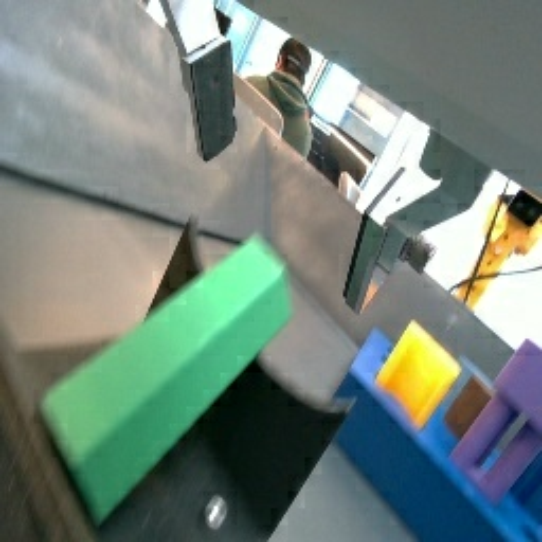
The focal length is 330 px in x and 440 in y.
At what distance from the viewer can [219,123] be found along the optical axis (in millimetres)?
155

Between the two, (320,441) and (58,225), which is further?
(58,225)

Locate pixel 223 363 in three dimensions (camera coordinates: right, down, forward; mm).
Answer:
(-17, 29, 137)

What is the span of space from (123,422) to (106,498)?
0.019m

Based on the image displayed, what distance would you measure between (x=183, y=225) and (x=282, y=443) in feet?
1.001

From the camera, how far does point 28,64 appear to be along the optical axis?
0.274 m

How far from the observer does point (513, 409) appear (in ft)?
0.856

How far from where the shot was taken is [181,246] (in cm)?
19.8

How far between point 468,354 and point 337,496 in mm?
367

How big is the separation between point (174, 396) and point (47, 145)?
249 millimetres

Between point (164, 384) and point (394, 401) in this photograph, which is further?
point (394, 401)

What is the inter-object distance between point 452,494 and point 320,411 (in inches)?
6.85

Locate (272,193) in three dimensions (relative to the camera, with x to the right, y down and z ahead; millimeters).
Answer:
(14, -116, 661)

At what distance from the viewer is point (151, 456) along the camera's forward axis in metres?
0.118

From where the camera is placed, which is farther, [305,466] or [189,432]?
[189,432]

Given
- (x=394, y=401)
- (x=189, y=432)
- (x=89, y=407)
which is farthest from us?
(x=394, y=401)

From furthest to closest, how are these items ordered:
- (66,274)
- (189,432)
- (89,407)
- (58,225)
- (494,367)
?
(494,367), (58,225), (66,274), (189,432), (89,407)

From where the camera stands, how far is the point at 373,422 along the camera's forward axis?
276 mm

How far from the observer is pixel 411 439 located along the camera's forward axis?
0.265m

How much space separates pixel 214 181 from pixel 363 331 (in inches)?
12.07

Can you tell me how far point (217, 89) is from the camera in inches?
5.80

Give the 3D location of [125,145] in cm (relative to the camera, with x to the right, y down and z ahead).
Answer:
(-15.0, -10.2, 35.5)

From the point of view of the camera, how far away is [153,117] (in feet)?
1.304
